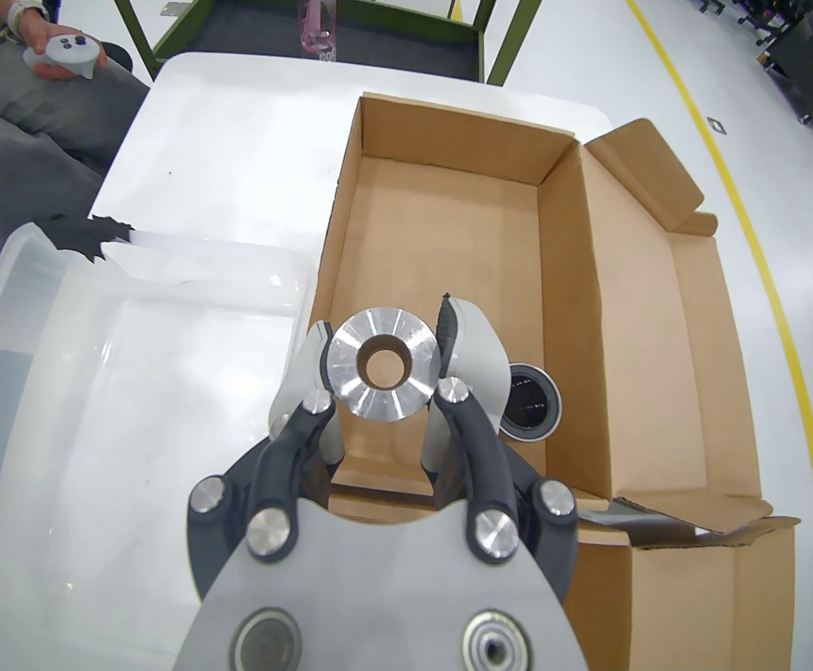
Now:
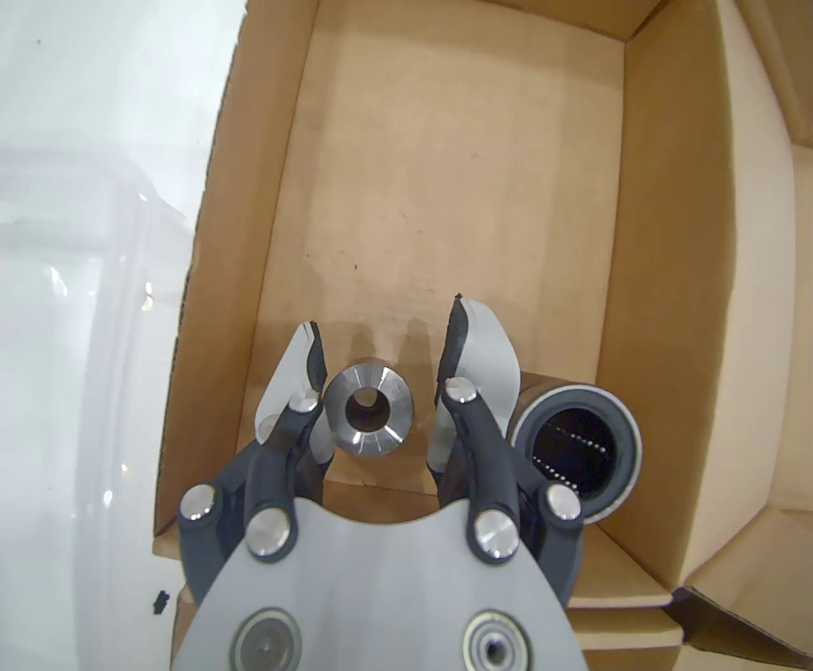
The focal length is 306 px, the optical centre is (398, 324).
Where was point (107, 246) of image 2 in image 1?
[220, 303]
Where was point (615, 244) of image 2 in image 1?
[543, 300]
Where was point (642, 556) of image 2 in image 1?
[588, 488]
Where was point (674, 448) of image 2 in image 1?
[590, 409]
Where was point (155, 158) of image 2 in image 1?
[257, 252]
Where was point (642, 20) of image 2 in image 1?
[544, 175]
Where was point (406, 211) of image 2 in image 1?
[414, 283]
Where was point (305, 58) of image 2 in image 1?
[352, 200]
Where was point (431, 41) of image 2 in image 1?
[424, 192]
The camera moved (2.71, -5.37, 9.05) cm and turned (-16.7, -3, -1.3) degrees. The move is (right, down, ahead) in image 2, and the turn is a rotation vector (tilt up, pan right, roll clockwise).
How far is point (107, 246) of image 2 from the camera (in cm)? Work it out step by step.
Match in image 1: (220, 303)
Lens distortion: too large to triangulate
Depth ≈ 16.9 cm
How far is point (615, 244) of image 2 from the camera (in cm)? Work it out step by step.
Match in image 1: (543, 300)
Lens distortion: too large to triangulate
Depth ≈ 17.9 cm
